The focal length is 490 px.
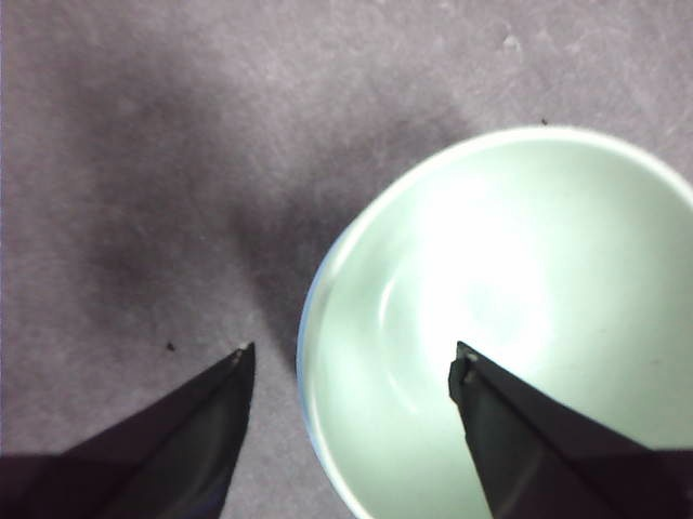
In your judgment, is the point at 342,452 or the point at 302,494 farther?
the point at 302,494

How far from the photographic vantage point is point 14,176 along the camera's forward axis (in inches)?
8.22

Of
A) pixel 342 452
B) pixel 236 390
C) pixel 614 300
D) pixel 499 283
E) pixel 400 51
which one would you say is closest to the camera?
pixel 236 390

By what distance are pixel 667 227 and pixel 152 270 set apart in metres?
0.21

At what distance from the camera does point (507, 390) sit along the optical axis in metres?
0.10

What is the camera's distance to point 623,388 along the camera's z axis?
204mm

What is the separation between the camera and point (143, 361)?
0.681 feet

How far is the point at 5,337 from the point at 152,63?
0.14 meters

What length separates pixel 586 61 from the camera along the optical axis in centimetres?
28.6

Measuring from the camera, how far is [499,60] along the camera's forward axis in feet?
0.90

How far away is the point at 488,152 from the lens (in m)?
0.19

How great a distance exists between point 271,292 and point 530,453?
154 millimetres

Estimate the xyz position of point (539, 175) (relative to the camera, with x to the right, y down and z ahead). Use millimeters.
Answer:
(75, -34, 200)

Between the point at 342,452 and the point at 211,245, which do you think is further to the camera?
the point at 211,245

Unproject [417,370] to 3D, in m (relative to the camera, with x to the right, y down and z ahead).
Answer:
(0.029, 0.051, 0.225)

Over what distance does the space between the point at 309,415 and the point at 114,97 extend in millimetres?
167

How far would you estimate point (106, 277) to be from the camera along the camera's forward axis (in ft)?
0.69

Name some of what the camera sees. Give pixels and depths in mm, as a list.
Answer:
- green bowl (520,324): 229 mm
